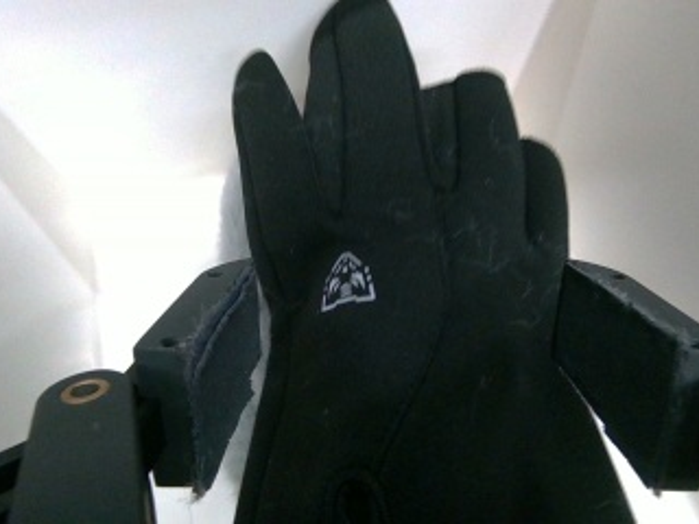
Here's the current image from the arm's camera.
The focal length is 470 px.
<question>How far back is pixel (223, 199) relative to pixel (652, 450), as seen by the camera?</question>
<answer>~15.4 centimeters</answer>
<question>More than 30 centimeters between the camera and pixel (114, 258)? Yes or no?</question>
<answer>no</answer>
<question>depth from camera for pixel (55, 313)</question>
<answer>~20.1 centimeters</answer>
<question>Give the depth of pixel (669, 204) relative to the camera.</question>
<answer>~20.3 centimeters</answer>
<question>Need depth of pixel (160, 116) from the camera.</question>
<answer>~19.8 centimeters</answer>
